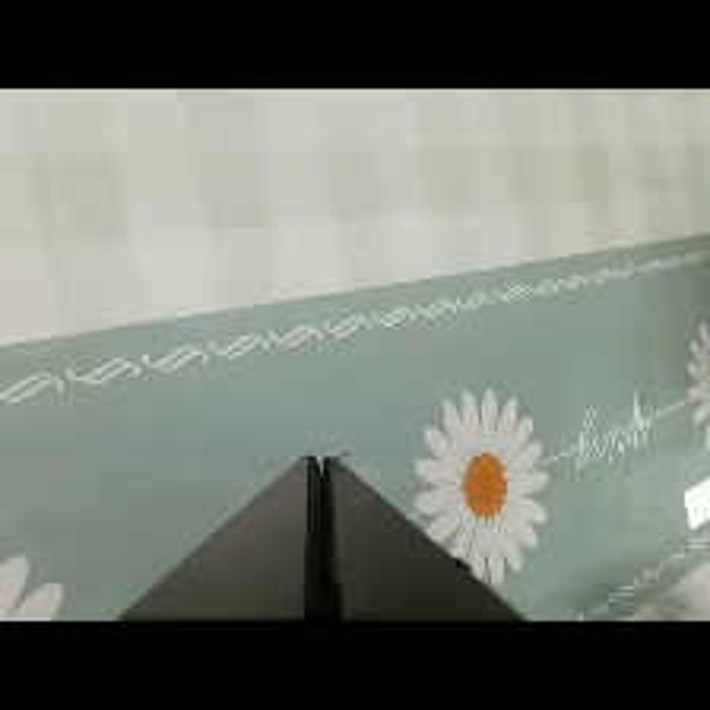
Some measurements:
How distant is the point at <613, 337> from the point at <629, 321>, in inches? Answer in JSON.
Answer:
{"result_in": 1.0}
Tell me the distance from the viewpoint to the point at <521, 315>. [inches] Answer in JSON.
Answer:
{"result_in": 20.2}
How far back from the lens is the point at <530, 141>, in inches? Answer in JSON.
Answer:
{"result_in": 21.1}
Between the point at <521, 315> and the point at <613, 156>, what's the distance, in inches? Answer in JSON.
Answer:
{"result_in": 7.1}
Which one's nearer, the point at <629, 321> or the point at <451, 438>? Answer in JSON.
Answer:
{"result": "point at <451, 438>"}
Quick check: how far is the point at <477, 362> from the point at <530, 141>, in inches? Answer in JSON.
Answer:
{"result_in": 6.8}
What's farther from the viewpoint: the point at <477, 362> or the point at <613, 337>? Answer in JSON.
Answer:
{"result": "point at <613, 337>"}
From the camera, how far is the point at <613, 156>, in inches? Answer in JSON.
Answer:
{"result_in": 23.5}
